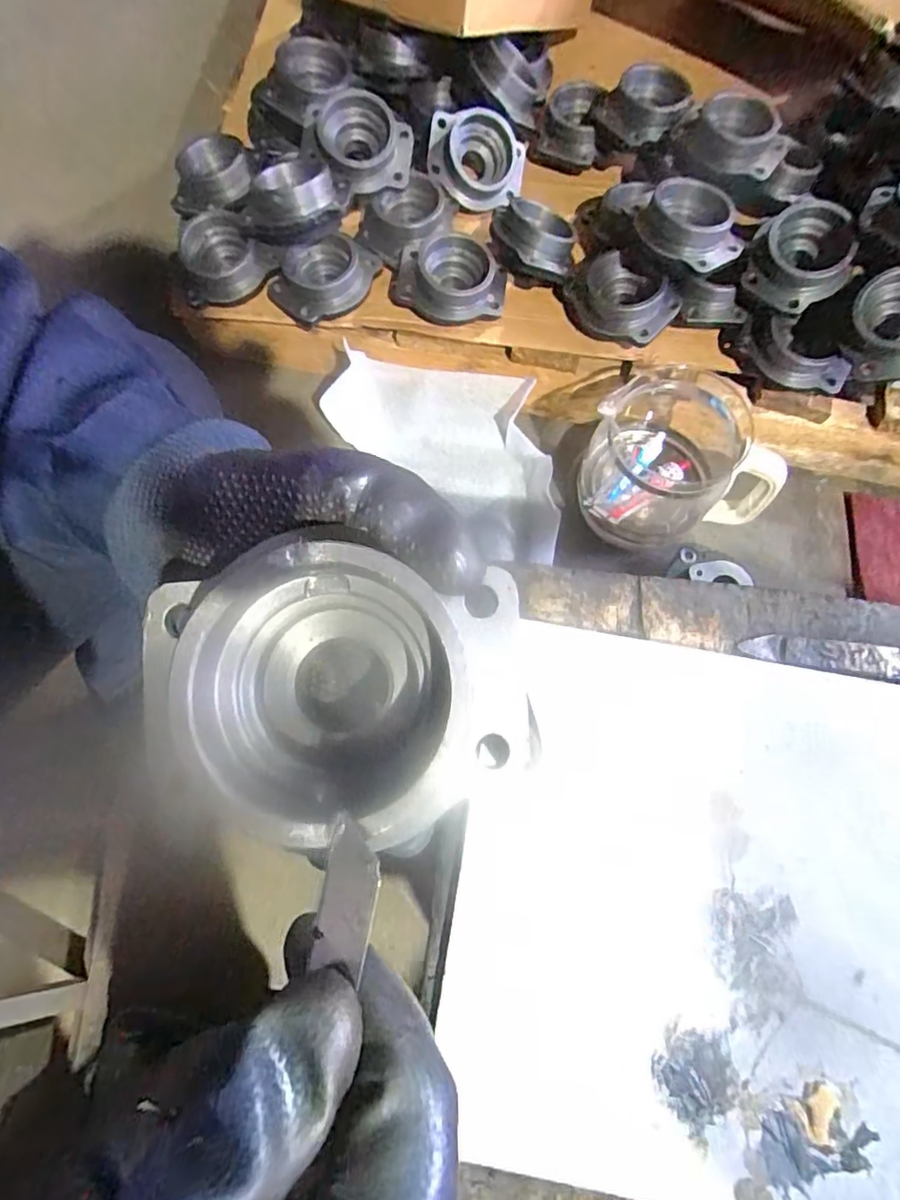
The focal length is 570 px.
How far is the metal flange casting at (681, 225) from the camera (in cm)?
57.7
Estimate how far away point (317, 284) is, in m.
0.634
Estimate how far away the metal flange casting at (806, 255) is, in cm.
57.6
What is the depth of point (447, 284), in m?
0.634
